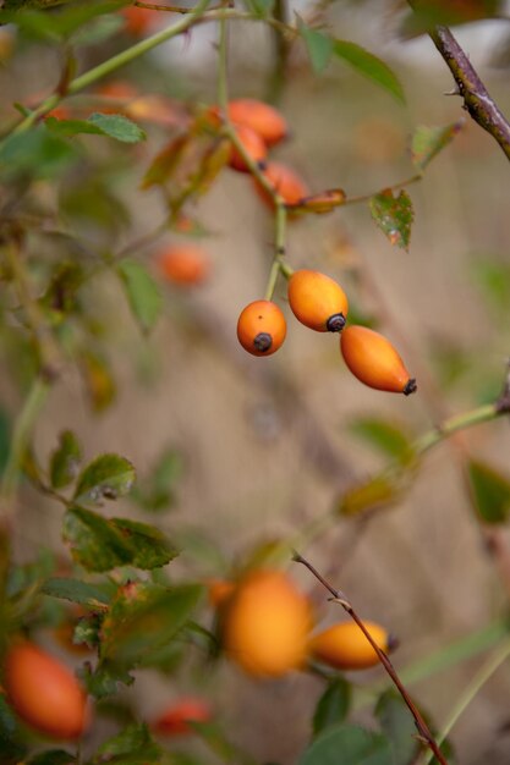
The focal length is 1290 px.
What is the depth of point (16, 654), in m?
0.310
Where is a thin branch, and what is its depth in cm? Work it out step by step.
Pixel: (383, 660)
Edges: (297, 552), (447, 763)
Span in pixels = sqrt((447 - 297)^2 + (763 - 552)^2) = 259 px
Real span: about 6.2 cm
Depth = focal length * real span / span in pixels = 1290 * 6.2 / 259 = 30.9 cm
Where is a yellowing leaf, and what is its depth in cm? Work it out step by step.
Pixel: (394, 216)
Edges: (384, 190), (406, 248)
Span in pixels = sqrt((406 - 384)^2 + (248 - 190)^2) = 62 px
Real span: about 1.6 cm
Depth = focal length * real span / span in pixels = 1290 * 1.6 / 62 = 33.3 cm
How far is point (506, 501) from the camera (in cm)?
41.1
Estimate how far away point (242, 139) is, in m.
0.366
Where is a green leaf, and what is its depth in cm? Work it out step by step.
Pixel: (114, 541)
Edges: (64, 530), (176, 554)
Span in pixels = sqrt((176 - 64)^2 + (554 - 530)^2) = 115 px
Real span: about 2.8 cm
Depth = focal length * real span / span in pixels = 1290 * 2.8 / 115 = 31.4 cm
